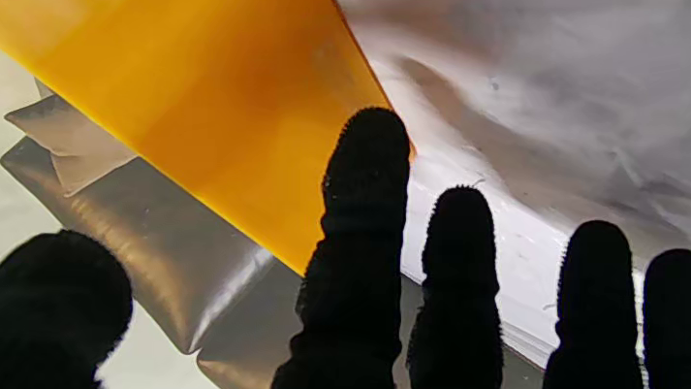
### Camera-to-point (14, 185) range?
It's 699 millimeters away.

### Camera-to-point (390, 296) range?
It's 104 millimeters away.

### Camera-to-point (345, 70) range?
It's 150 millimeters away.

